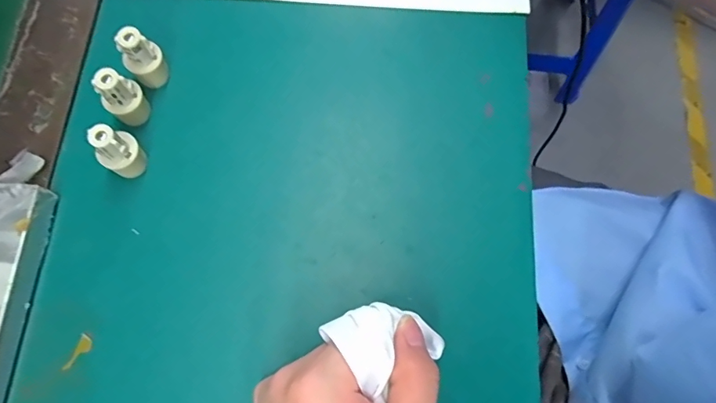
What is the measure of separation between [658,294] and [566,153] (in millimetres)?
1053

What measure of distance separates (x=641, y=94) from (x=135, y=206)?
4.166ft

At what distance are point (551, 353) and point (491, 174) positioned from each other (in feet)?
0.505

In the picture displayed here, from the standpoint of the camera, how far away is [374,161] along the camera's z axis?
0.314 m

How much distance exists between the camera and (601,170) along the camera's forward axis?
1.275m

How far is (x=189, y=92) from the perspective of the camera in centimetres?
32.0

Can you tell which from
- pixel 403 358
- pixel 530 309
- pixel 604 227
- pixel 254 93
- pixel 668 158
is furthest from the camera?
pixel 668 158

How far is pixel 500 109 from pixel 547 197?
111 millimetres

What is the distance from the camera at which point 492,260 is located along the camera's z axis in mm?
299

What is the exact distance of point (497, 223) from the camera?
30.7cm

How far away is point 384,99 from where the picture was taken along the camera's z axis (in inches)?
12.81

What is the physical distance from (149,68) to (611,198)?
14.59 inches

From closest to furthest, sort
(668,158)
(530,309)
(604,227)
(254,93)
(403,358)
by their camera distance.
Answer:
(403,358) < (530,309) < (254,93) < (604,227) < (668,158)

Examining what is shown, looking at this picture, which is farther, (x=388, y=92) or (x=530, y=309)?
(x=388, y=92)

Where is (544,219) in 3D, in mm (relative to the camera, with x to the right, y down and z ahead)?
(153, 15, 388)

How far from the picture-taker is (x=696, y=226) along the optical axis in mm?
367

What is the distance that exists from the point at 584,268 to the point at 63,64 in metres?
0.407

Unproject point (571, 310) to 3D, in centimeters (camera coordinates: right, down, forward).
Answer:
(16.5, 8.4, 36.7)

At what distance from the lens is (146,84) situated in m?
0.317

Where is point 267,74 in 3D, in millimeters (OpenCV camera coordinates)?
(-62, -86, 322)

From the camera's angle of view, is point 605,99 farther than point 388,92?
Yes

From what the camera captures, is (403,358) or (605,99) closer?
(403,358)

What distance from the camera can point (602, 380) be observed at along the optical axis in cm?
31.2
